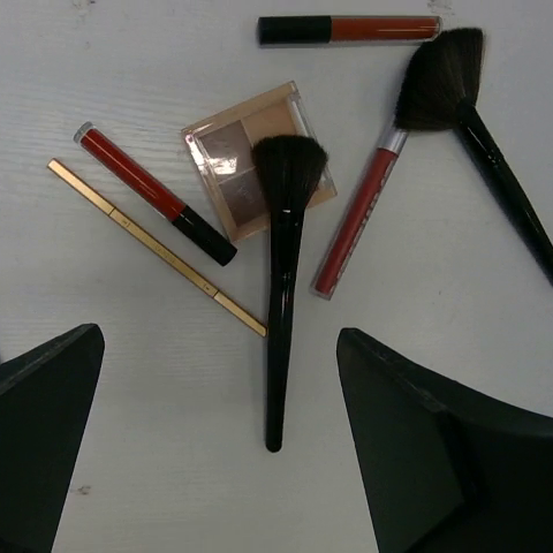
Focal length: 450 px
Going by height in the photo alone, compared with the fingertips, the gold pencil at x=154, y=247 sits higher.
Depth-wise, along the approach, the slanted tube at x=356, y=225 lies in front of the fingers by 0.111 m.
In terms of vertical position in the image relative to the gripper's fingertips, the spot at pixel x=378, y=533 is further down.
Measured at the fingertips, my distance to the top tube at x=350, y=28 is 0.192 m.
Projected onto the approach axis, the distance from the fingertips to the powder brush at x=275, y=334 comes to 0.063 m.
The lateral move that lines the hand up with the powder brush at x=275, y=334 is 0.028 m right.
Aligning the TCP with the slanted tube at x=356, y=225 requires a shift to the right.
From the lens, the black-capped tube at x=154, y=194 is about 0.238 m away.
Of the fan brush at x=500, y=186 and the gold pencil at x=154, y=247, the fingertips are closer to the gold pencil.
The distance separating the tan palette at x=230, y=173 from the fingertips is 0.125 m.
